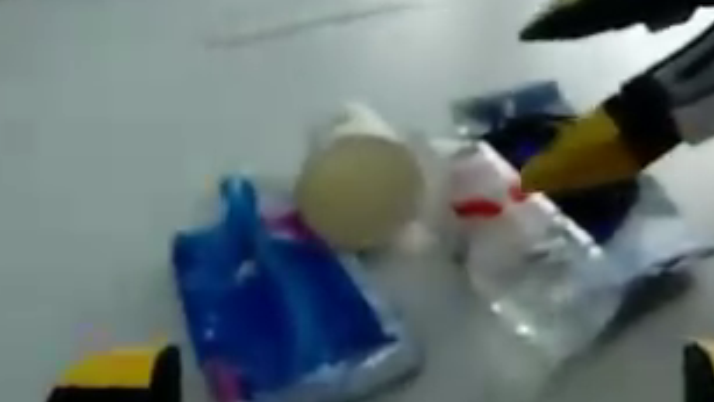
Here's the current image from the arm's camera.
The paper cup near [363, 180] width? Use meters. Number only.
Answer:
0.074
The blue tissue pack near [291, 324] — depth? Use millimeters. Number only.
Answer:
198
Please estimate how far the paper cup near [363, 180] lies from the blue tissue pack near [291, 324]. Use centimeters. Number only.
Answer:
9.1
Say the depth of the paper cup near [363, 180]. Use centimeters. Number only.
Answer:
26.4
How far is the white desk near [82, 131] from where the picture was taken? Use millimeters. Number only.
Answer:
362
